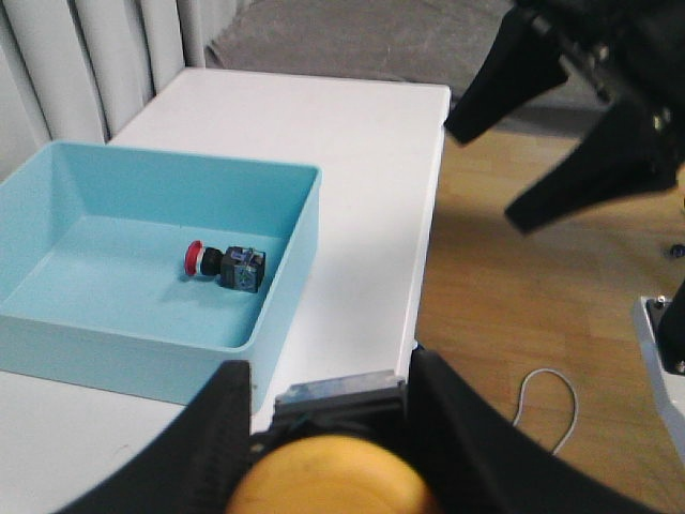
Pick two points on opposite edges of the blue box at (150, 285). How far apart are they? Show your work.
Physical size ≈ 24.1 cm
Opposite edges: (140, 396), (164, 153)
Size in pixels = √((164 - 140)² + (396 - 153)²) = 244 px
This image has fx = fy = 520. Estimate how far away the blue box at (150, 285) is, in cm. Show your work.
Depth = focal length · physical size / size in pixels = 520 · 24.1 / 244 = 51.4 cm
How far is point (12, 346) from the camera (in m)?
0.421
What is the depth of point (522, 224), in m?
0.266
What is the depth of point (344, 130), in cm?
74.6
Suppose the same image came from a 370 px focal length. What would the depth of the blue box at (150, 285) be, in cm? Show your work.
Depth = focal length · physical size / size in pixels = 370 · 24.1 / 244 = 36.5 cm
